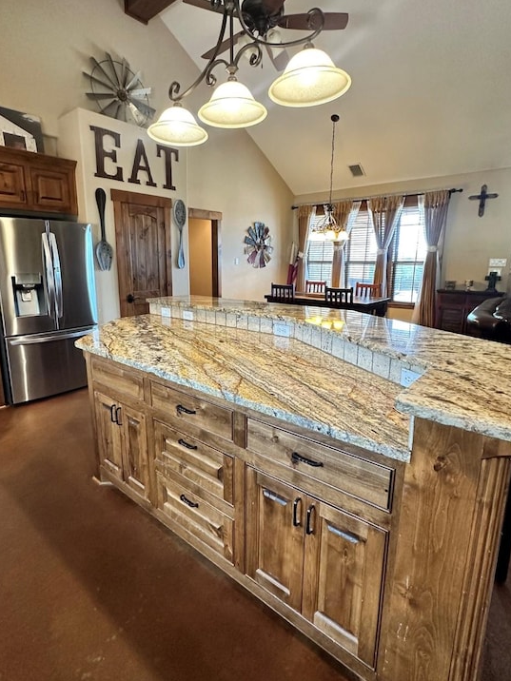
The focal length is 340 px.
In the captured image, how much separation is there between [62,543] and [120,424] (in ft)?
2.05

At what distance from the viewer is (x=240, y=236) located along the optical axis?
6.03 m

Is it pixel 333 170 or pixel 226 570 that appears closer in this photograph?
pixel 226 570

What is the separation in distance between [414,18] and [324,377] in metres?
4.40

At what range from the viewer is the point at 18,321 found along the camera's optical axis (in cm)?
306

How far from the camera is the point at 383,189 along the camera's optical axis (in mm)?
6048

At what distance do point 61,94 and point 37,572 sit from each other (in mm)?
4314

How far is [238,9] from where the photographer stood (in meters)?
2.01

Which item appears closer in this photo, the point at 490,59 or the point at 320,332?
the point at 320,332

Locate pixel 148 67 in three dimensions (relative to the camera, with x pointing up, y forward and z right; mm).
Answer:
(3461, 4144, -1352)

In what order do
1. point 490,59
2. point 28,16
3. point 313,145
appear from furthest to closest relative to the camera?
1. point 313,145
2. point 490,59
3. point 28,16

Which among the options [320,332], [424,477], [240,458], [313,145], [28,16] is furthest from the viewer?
[313,145]

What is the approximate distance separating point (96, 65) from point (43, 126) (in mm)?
943

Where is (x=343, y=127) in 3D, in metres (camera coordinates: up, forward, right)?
(3.22, 5.14, 1.31)

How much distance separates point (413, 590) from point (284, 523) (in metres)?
0.43

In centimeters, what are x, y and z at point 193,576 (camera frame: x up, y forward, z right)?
(-106, 157, -28)

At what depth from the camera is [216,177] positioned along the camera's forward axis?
213 inches

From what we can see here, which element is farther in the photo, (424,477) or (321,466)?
(321,466)

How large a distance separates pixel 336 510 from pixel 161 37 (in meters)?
5.58

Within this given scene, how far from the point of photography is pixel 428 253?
18.7 ft

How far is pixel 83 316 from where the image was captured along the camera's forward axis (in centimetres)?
352

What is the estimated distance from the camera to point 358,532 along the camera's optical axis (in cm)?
105

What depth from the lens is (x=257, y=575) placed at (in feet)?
4.53
